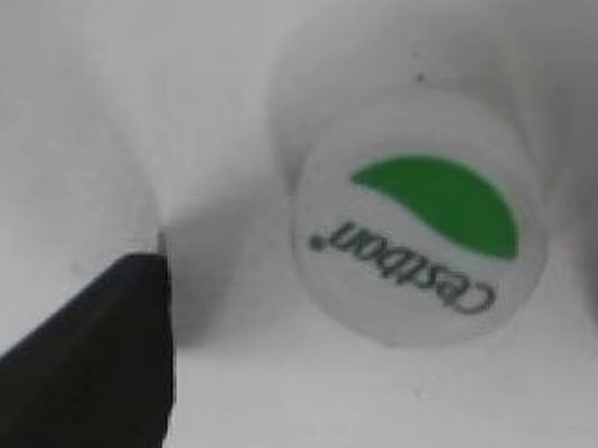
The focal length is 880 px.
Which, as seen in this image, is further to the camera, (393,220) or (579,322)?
(579,322)

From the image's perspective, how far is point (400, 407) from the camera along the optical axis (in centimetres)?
12.5

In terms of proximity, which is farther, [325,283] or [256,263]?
[256,263]

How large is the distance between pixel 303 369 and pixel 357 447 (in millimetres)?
15

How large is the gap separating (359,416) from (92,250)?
4.3cm

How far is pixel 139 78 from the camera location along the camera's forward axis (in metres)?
0.11

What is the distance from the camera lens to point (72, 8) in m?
0.11

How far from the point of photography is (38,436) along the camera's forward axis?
0.284 ft

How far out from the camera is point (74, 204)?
4.68 inches

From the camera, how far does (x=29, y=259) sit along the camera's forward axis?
0.408 feet

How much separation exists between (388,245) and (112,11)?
0.04 m

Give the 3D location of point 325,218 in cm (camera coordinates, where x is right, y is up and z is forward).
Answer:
(0.3, 0.1, 9.2)

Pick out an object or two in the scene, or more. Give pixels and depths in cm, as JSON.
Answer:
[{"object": "white cap", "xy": [418, 216], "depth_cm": 8.9}]

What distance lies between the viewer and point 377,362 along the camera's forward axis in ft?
0.40

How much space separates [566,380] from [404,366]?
0.02 metres

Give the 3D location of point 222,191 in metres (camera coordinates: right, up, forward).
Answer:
(-0.010, 0.004, 0.114)

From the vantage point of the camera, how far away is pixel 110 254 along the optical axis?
0.12m
